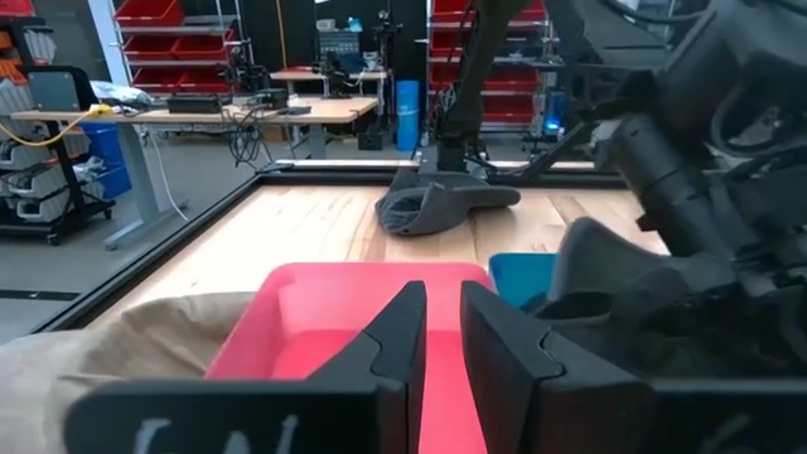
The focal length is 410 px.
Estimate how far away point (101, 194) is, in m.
3.51
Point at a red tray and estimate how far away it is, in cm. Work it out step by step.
Position in the image: (146, 48)
Opposite edges: (124, 47), (170, 47)
Apparent size = 170 - 124 = 46 px
Physical size ≈ 57.7 cm
Depth = focal length * physical size / apparent size = 410 * 57.7 / 46 = 514.3 cm
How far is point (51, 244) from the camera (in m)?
2.99
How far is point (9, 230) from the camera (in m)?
3.05
